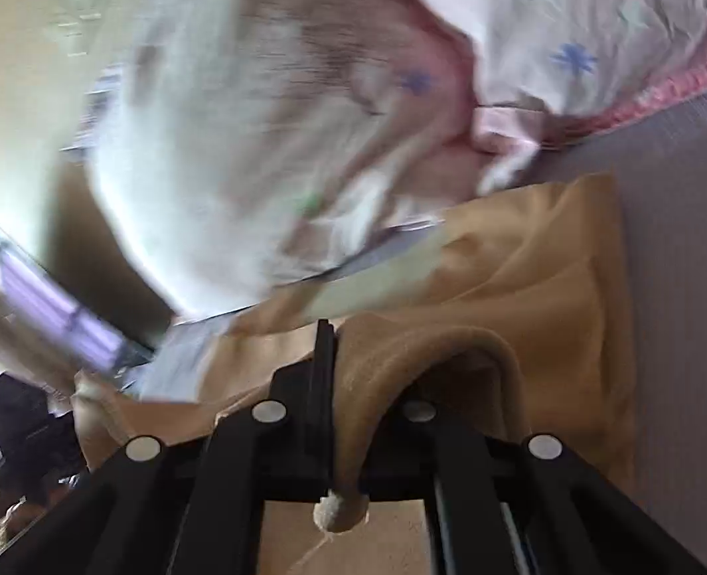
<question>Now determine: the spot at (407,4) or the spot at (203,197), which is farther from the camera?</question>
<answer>It would be the spot at (203,197).</answer>
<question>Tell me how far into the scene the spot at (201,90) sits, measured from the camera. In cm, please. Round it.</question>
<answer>Looks like 29 cm.</answer>
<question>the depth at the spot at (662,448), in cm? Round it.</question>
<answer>Looks like 12 cm.</answer>
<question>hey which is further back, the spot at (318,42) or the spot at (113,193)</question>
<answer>Farther: the spot at (113,193)</answer>
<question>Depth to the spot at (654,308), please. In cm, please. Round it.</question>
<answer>15 cm or so.</answer>
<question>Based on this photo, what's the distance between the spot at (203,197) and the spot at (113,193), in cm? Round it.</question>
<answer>It's about 20 cm.</answer>
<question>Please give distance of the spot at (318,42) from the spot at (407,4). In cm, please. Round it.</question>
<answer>Just about 7 cm.</answer>
